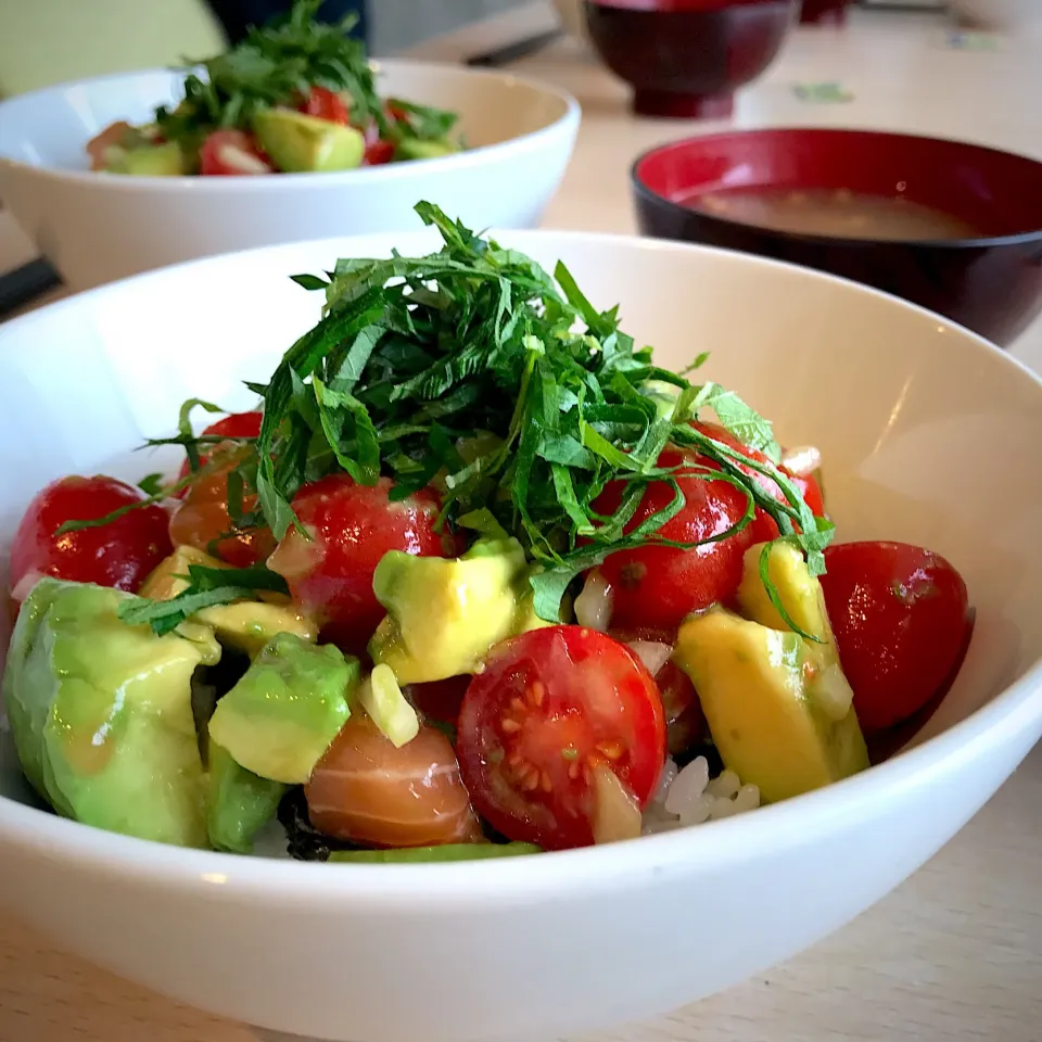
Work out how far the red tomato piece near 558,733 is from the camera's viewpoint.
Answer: 8.5 in.
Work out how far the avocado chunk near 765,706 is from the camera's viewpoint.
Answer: 8.6 in.
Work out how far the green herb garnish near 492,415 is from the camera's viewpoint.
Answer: 9.5 in.
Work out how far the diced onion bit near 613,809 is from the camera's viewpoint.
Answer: 8.3 in.
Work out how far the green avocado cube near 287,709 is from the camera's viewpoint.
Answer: 8.2 in.
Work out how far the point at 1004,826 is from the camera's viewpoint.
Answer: 9.9 in.
